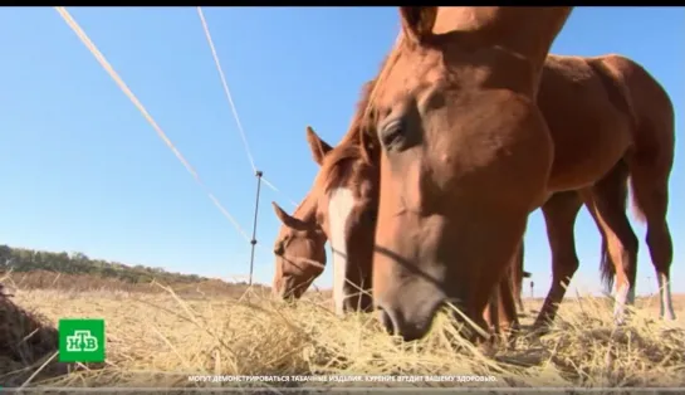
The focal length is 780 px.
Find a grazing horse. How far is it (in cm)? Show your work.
Location: (644, 159)
Endpoints: (586, 58), (619, 315)
Span in pixels = sqrt((619 - 586)^2 + (315 - 58)^2) = 259 px
Real span ≈ 150.0 cm
Depth = focal length * real span / span in pixels = 780 * 150.0 / 259 = 451.7 cm
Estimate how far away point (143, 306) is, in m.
3.497
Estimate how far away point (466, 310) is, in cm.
277.5
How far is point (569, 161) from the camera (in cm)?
399.6
